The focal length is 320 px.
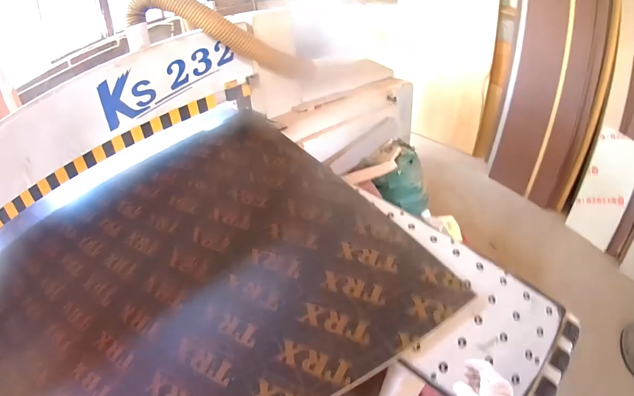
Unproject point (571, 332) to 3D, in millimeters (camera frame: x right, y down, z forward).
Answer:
(654, 312, 577)

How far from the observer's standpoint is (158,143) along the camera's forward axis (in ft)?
4.576

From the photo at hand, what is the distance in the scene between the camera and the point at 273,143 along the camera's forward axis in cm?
136.2

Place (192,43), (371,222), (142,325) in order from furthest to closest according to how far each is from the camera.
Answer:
(192,43)
(371,222)
(142,325)

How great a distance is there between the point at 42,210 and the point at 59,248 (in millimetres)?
372

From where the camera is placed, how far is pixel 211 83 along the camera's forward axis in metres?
1.433

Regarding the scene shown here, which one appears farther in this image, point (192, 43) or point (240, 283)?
point (192, 43)

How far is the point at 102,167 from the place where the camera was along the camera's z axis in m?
1.235

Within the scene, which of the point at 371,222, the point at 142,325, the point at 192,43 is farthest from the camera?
the point at 192,43

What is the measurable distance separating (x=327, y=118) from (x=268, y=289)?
1.227 m

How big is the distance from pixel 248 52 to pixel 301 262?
1.139 metres

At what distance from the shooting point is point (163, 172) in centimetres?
127.7

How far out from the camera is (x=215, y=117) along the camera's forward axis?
162.4 centimetres

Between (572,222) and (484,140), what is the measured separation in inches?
48.09

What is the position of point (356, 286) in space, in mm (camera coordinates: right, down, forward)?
(93, 207, 736)

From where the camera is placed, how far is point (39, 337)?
60.7 cm

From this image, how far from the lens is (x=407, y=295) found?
2.292 ft

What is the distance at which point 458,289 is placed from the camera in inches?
27.73

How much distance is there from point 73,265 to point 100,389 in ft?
1.521

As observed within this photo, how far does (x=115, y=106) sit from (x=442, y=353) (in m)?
1.432

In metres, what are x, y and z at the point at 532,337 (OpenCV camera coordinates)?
(0.513, 0.308, 0.583)

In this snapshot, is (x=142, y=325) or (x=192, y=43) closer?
(x=142, y=325)
